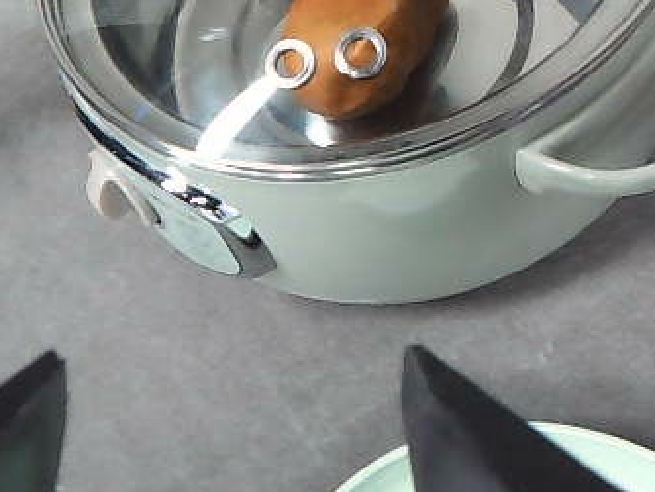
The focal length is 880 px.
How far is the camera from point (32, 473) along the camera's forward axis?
0.105 meters

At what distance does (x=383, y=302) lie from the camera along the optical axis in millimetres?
359

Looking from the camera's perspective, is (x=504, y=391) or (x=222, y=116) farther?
(x=222, y=116)

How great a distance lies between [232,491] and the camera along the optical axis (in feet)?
1.241

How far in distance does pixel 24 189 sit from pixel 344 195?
0.245 meters

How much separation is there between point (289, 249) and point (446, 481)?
0.215 metres

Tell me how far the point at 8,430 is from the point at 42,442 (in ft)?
0.034

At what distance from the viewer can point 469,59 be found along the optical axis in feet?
1.291

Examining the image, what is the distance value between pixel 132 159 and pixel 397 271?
4.12 inches

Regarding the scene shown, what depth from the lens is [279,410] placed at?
38.7cm

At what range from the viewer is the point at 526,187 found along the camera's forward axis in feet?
0.955

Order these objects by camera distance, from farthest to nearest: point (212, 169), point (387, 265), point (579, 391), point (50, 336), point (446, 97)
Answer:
1. point (50, 336)
2. point (446, 97)
3. point (579, 391)
4. point (387, 265)
5. point (212, 169)

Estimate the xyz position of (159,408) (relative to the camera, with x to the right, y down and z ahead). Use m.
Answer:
(-0.075, 0.073, 0.399)

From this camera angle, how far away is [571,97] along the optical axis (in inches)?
10.59

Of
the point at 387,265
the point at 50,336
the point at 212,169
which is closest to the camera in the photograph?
the point at 212,169

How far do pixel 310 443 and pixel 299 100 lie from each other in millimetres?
143

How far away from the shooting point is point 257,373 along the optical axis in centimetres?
39.5

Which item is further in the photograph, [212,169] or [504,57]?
[504,57]

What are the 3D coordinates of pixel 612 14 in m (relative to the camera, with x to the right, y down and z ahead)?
(0.085, -0.070, 0.272)

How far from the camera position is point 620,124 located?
28.9cm

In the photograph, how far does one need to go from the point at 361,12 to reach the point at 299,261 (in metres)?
0.097

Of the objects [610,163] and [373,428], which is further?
[373,428]

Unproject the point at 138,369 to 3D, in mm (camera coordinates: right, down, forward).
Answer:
(-87, 57, 408)
